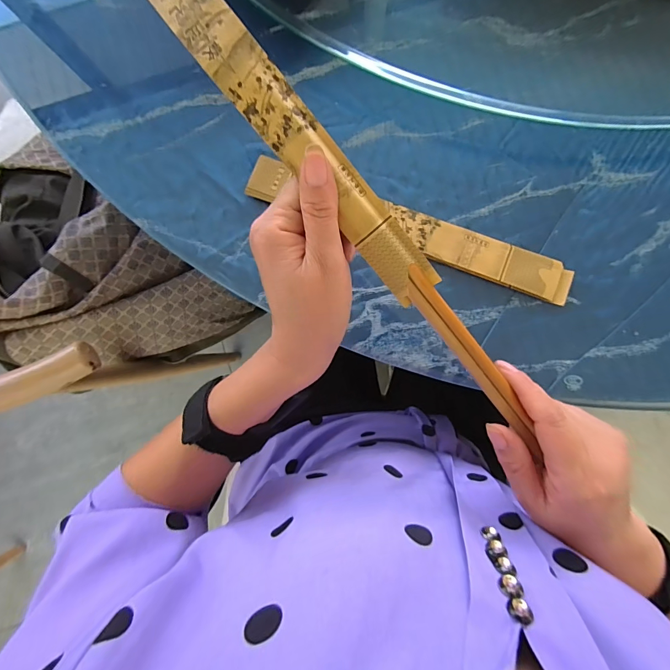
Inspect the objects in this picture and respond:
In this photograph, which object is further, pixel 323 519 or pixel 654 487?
pixel 654 487

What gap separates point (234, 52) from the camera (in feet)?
0.615

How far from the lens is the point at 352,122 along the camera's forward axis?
1.042 ft

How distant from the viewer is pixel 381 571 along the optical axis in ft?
0.652

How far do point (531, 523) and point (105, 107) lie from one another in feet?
1.538

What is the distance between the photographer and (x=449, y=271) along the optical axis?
30.8cm

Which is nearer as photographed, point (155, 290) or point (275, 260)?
point (275, 260)

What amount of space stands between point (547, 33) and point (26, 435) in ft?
4.469

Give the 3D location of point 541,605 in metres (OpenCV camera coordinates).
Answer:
(0.103, 0.132, 0.195)

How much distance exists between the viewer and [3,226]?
1.849ft

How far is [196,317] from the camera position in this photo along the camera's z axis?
1.958ft

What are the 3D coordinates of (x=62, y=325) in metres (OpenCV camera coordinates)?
(-0.356, -0.018, 0.521)

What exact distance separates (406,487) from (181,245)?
0.859 feet

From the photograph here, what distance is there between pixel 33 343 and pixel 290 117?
0.511 m

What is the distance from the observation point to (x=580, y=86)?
307 mm

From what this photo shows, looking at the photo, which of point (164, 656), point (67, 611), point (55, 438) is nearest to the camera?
point (164, 656)

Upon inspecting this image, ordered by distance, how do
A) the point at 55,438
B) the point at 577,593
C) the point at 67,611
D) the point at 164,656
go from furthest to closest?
the point at 55,438 → the point at 67,611 → the point at 577,593 → the point at 164,656

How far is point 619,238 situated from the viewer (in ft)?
0.998

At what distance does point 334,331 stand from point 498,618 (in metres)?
0.162

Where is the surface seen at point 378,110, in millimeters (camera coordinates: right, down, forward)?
(39, -200, 318)

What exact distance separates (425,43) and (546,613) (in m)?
0.407

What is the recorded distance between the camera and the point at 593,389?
0.302m
